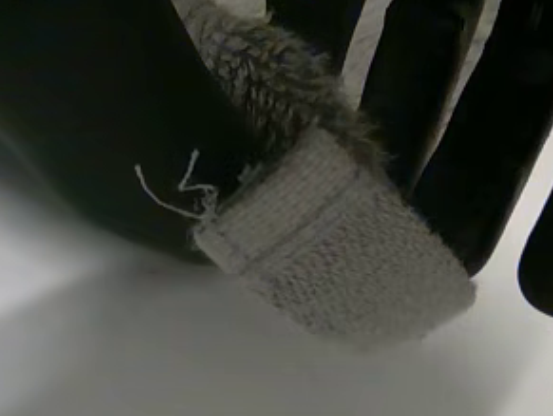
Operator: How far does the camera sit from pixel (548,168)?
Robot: 28.7 cm
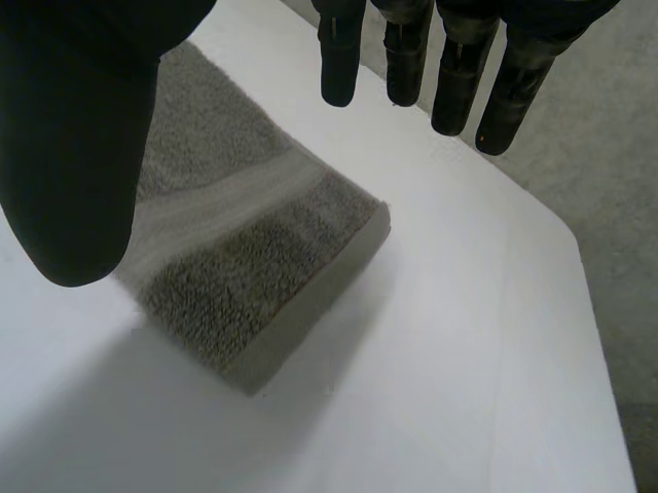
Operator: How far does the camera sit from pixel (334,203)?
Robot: 31.7 cm
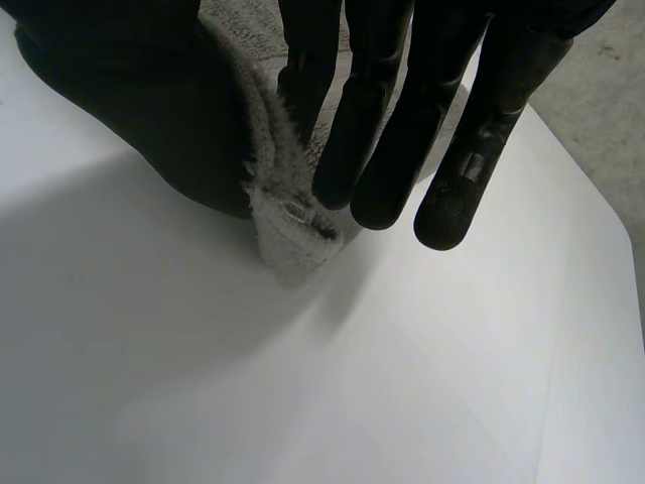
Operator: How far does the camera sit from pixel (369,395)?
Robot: 15.4 cm
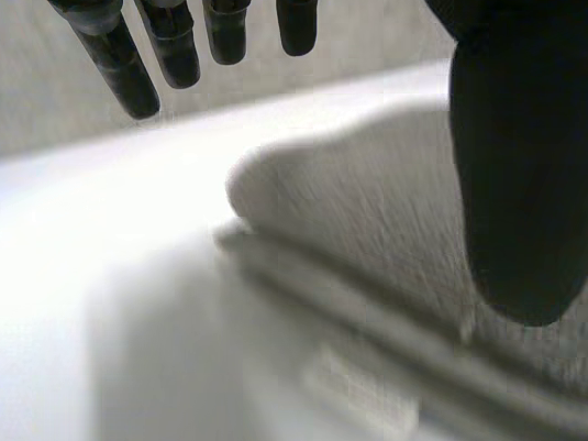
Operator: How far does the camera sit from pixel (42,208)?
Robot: 38.2 cm
